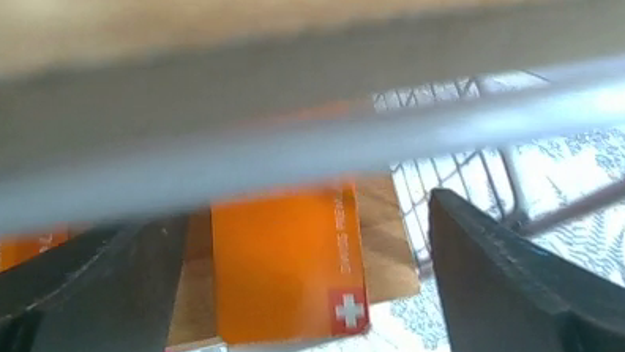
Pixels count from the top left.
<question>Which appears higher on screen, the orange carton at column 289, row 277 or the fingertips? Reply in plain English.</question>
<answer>In the photo, the fingertips appear higher than the orange carton at column 289, row 277.</answer>
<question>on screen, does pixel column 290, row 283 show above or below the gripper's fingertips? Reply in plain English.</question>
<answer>In the image, pixel column 290, row 283 is below the gripper's fingertips.</answer>
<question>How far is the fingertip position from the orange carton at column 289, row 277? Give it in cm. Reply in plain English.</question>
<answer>Measured from the fingertips, the orange carton at column 289, row 277 is 1.8 centimetres away.</answer>
